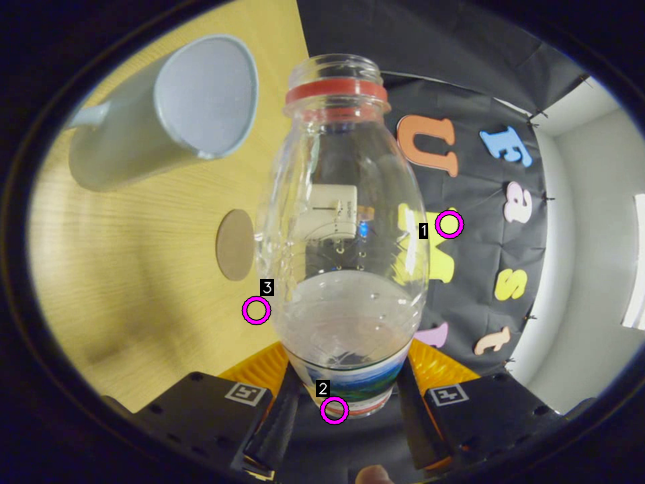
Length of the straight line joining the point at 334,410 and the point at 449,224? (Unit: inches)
Approx. 37 inches.
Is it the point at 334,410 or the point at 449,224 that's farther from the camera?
The point at 449,224.
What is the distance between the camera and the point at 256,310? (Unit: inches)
Approx. 13 inches.
